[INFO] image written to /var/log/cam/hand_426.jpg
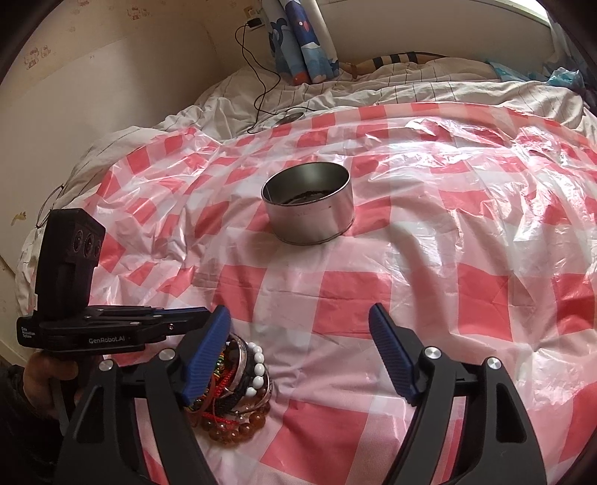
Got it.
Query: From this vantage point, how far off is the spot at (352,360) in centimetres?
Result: 14.3 cm.
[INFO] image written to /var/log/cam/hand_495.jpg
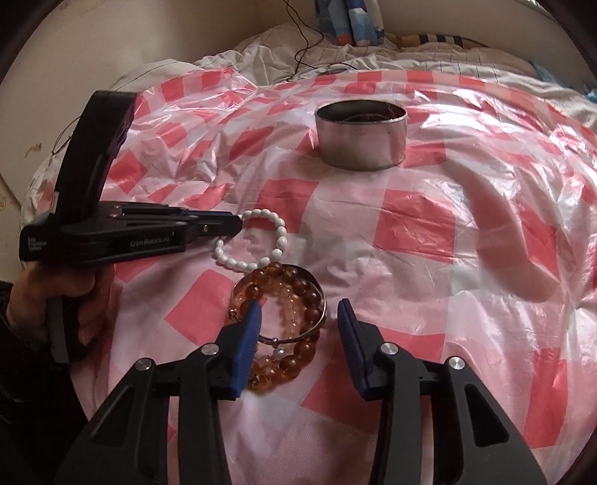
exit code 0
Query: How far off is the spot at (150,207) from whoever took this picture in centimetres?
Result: 16.7 cm.
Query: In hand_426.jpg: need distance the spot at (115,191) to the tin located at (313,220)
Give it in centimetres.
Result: 41.1 cm.
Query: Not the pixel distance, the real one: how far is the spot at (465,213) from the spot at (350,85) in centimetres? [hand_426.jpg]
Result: 72.5 cm.
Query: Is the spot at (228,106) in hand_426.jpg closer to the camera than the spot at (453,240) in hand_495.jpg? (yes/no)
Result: No.
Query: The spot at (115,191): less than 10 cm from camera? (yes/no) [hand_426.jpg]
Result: No.
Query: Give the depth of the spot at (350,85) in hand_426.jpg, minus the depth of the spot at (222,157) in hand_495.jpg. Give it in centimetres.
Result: 33.5 cm.
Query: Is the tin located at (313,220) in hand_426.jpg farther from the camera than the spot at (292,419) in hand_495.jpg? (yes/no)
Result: Yes.
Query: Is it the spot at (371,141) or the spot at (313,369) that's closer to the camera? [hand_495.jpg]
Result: The spot at (313,369).
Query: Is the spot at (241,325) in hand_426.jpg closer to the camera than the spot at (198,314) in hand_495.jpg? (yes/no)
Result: No.
